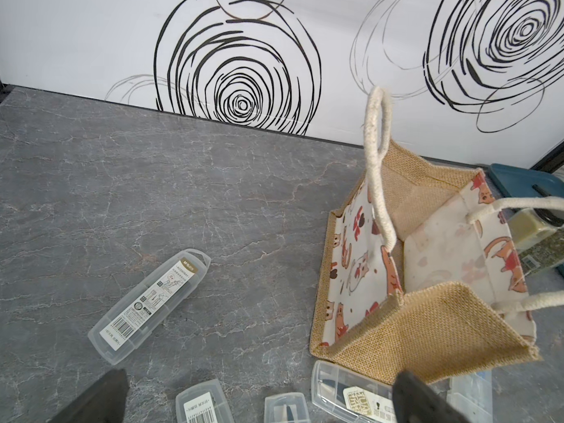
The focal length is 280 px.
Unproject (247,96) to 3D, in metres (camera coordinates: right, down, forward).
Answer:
(-0.071, -0.209, 0.545)

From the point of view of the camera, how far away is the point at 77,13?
1.372ft

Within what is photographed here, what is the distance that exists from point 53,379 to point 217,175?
305 millimetres

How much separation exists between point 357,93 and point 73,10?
1.645 feet

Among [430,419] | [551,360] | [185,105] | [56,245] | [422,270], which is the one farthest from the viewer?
[185,105]

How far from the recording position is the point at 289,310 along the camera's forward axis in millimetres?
337

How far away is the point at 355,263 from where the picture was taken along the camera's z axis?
0.29m

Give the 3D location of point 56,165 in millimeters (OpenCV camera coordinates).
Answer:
(-316, -61, 364)

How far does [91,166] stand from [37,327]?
0.21m

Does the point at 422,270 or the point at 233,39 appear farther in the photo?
the point at 233,39

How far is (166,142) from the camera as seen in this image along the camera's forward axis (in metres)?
0.45

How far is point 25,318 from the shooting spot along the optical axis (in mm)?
248

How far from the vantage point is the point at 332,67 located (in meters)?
0.53

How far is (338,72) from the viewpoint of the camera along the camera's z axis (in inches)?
21.18

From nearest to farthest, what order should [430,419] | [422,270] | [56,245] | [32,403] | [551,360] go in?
[430,419], [32,403], [56,245], [422,270], [551,360]

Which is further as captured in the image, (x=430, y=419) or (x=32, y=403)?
(x=32, y=403)

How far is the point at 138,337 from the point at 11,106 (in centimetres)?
41.7

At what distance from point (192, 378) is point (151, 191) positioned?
0.24 meters

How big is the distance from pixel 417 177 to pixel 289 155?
236 mm

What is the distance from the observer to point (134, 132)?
17.49 inches

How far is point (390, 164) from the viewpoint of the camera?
1.155ft

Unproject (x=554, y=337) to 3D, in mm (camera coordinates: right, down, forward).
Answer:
(399, 175, 435)

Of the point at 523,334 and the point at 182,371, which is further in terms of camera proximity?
the point at 182,371
